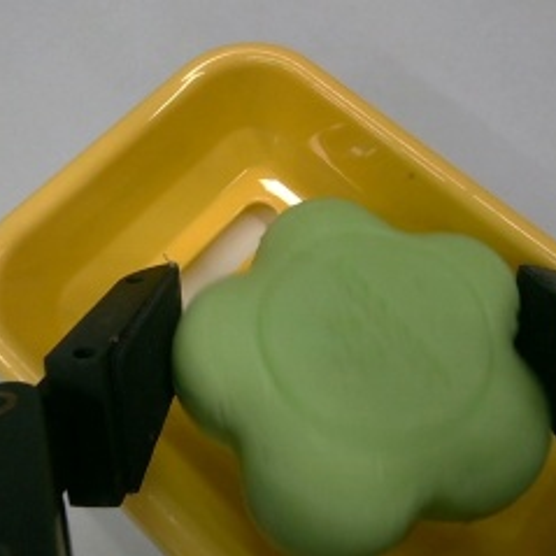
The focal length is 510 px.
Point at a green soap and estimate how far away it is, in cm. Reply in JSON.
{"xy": [354, 378], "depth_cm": 8.4}
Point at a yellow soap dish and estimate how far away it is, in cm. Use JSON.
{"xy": [252, 136], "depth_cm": 13.3}
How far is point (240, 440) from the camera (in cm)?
8.5
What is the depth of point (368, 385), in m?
0.08
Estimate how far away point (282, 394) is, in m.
0.08
